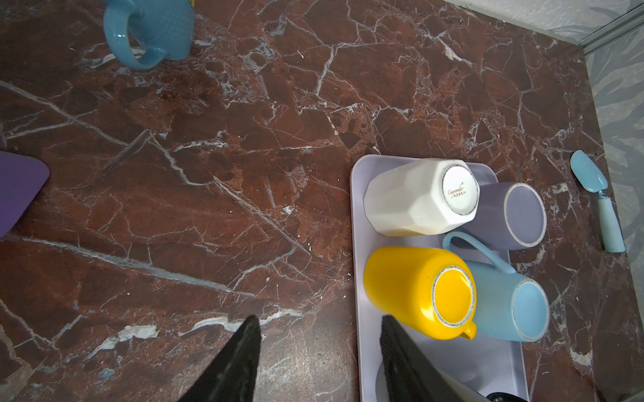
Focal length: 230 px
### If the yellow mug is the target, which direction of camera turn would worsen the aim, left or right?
left

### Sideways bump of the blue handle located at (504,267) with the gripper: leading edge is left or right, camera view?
right

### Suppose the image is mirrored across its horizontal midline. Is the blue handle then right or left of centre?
right

